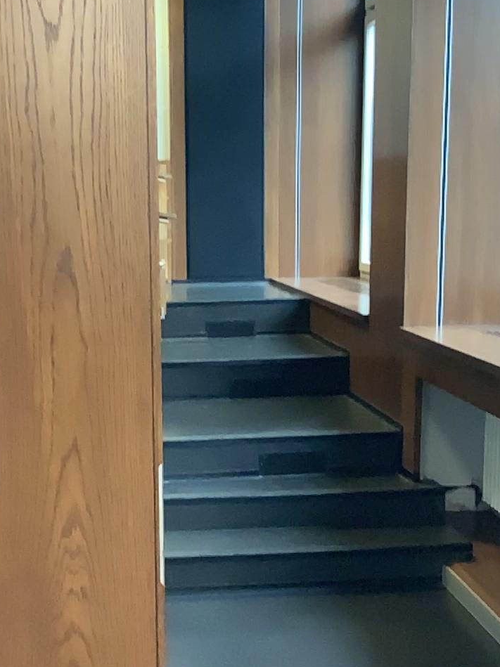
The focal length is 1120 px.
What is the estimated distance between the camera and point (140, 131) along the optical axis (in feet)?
5.91

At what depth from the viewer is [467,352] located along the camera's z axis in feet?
13.9

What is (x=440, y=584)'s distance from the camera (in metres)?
4.35

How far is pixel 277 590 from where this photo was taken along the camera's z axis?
433cm

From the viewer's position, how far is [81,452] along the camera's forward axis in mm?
1850

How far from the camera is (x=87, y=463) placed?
185 cm

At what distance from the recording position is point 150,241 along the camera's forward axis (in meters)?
1.83

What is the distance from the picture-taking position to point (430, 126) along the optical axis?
5.06 metres
